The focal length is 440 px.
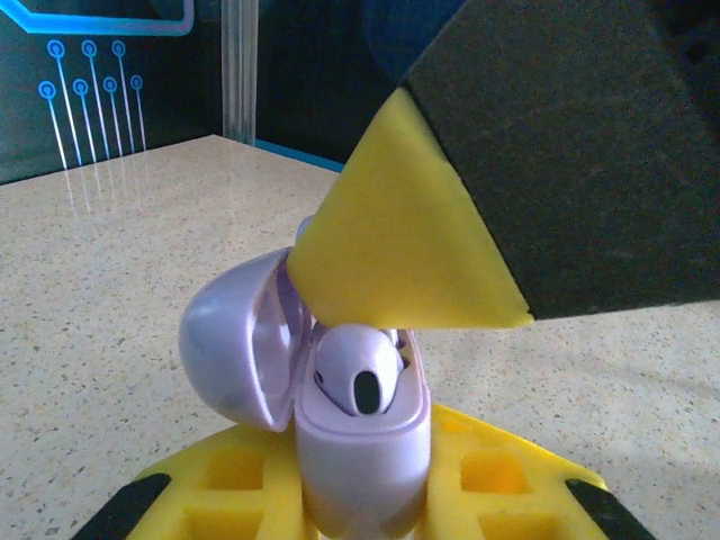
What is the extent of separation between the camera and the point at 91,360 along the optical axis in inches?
10.47

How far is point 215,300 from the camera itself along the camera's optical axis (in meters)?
0.062

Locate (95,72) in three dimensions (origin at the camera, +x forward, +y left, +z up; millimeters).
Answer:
(496, 303, 225)

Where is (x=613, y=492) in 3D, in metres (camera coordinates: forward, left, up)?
(0.237, -0.139, -0.122)

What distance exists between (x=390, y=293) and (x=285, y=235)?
0.379 metres

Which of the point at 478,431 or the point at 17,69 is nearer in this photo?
the point at 478,431

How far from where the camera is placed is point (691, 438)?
27.9 centimetres

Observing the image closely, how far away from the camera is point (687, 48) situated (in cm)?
4.6

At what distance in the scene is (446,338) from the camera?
1.094ft

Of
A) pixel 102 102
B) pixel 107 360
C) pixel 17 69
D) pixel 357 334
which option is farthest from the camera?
pixel 102 102

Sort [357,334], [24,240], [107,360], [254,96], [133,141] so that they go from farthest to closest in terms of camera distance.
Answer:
[254,96] → [133,141] → [24,240] → [107,360] → [357,334]

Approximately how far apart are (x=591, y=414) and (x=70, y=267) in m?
0.397

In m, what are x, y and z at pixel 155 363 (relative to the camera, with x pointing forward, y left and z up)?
(0.271, 0.127, -0.059)

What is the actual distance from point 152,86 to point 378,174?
2.032 feet

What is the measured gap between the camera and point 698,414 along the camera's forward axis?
298 millimetres

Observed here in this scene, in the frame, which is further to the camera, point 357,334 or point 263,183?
point 263,183

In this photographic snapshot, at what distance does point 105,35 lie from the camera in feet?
1.618

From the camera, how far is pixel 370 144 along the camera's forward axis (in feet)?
0.195

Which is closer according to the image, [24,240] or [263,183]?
[24,240]

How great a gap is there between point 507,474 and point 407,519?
1.7 cm

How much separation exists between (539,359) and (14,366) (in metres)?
0.345

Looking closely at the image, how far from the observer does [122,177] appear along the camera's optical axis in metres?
0.502

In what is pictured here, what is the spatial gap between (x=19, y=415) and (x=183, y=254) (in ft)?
0.591
